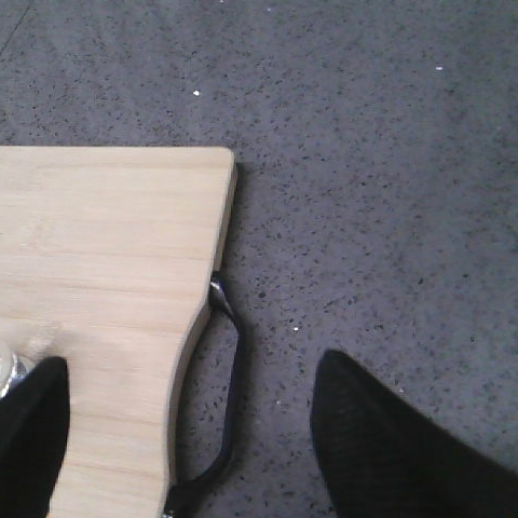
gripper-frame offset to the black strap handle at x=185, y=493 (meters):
0.00 left, 0.09 down, 0.06 forward
